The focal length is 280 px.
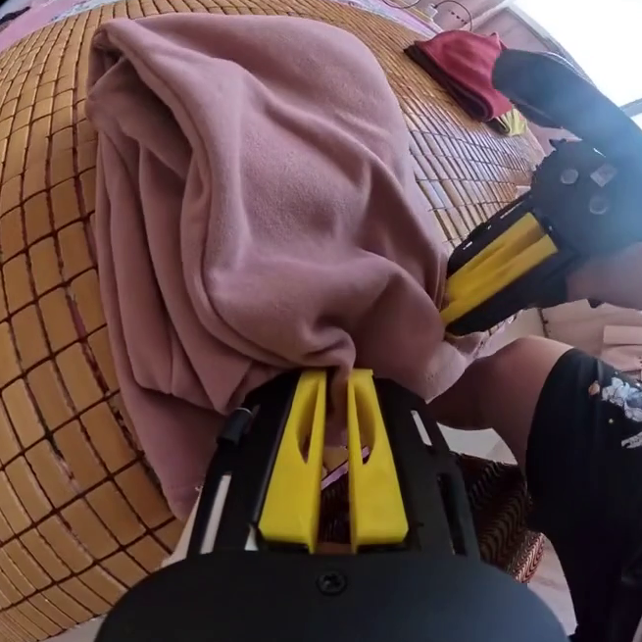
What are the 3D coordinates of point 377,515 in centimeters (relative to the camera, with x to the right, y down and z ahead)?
(1.4, 4.8, 5.6)

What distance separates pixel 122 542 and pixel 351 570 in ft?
0.603

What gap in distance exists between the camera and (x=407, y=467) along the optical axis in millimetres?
69

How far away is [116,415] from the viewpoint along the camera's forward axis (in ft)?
0.468

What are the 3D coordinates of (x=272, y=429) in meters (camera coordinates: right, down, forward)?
(-0.016, 0.034, 0.084)

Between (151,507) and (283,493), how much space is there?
142mm

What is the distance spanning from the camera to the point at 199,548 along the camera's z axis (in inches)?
1.92

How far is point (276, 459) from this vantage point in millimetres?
74

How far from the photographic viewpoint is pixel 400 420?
87mm

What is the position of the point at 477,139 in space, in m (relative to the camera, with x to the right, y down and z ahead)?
(0.314, -0.395, 0.459)

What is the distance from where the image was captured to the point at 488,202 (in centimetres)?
39.8

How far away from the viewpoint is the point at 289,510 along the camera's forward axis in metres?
0.059

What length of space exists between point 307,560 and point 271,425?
0.152ft

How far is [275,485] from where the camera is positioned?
6.5 cm

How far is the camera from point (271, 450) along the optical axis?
2.99 inches

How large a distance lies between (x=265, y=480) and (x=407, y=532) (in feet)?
0.132

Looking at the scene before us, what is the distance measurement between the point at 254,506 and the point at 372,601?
37 mm

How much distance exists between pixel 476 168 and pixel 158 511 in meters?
0.624
